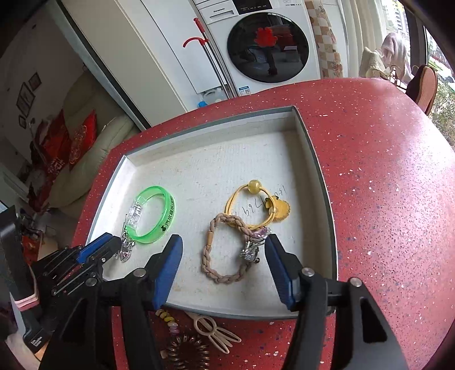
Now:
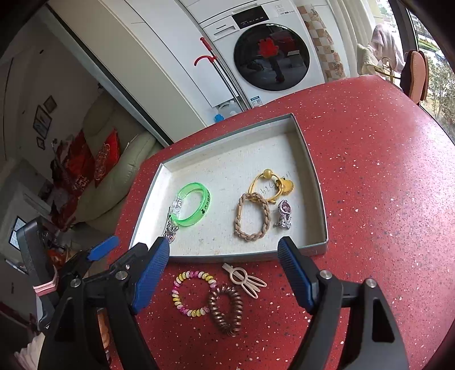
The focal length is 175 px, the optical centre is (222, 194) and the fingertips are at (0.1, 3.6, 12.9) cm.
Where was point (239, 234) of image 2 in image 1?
[208, 272]
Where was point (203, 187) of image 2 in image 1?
[166, 193]
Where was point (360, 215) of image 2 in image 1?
[372, 259]
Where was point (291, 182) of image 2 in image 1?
[287, 204]
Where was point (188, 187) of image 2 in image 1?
[149, 192]
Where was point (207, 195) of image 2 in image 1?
[170, 206]
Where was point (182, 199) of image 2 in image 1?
[141, 205]
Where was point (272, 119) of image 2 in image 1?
[265, 110]
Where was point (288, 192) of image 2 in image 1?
[282, 218]
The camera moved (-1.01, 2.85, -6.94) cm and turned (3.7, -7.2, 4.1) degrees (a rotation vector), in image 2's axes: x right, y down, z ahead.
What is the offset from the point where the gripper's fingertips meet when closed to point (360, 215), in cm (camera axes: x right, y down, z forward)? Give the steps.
Same point in image 1: (372, 259)
Lens distortion: too large to triangulate
Depth ≈ 14.8 cm
Right of the camera ≈ 15.1 cm
Down from the camera ≈ 2.2 cm
Offset = (right, down, depth) − fingertips = (15.1, 2.2, 14.8) − (0.1, 3.6, 12.9) = (15.0, -1.4, 1.9) cm
If I closed now, would that point be between the fingertips? no
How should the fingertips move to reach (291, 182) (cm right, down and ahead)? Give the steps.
Same point in image 1: (287, 204)
Lens distortion: small
With the camera's turn undone = (287, 204) rotated by (-3.7, 7.2, -4.1) degrees = (315, 211)
Parallax in y = 211 − 182 = 29 px
Pixels from centre = 211 − 194 = 17 px
Depth = (focal length × move down − pixels from centre × move ahead) ÷ parallax = (175 × 2.85 − 17 × (-6.94)) ÷ 29 = (498.75 − (-117.98)) ÷ 29 = 616.73 ÷ 29 = 21.3 cm
Right of the camera ≈ 8.9 cm
Down from the camera ≈ -1.6 cm
Offset = (right, down, depth) − fingertips = (8.9, -1.6, 21.3) − (0.1, 3.6, 12.9) = (8.8, -5.2, 8.4) cm
If I closed now, would that point be between the fingertips? no
